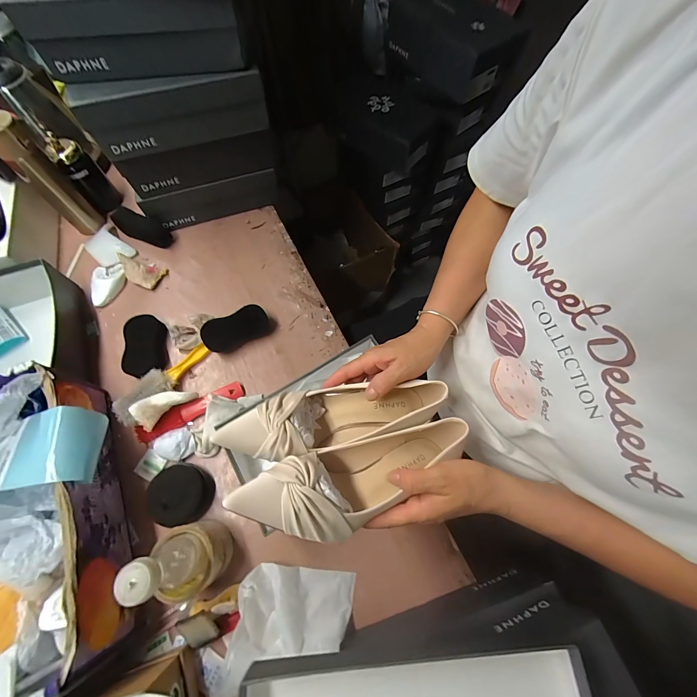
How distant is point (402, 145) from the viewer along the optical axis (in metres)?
0.822

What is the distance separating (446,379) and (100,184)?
2.840 ft

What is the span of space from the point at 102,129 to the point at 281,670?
758mm

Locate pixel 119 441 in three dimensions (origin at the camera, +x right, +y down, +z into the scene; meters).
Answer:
(-0.402, 0.164, 0.549)

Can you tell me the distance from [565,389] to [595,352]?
0.120 feet

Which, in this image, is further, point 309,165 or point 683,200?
point 309,165

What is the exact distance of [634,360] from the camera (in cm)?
19.2

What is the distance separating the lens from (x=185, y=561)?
1.371 feet

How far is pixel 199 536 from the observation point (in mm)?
439

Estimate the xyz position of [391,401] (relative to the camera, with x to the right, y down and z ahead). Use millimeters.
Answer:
(53, 65, 383)

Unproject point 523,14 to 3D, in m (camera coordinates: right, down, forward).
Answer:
(0.605, -1.156, 1.081)

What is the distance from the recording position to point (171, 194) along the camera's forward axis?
2.152 feet

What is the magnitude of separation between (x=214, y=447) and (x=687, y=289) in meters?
0.601

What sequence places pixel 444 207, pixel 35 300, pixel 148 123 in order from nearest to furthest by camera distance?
pixel 148 123, pixel 35 300, pixel 444 207

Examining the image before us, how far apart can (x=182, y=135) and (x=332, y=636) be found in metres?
0.832

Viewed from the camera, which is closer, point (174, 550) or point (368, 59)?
point (174, 550)

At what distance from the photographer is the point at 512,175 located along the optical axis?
301mm

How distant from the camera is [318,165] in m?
1.071

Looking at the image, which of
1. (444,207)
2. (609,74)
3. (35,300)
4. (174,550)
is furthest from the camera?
(444,207)

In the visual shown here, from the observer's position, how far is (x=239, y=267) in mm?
701

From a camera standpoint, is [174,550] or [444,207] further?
[444,207]

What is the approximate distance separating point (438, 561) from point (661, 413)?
0.444 meters

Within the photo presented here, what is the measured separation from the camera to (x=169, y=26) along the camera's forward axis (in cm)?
43.7
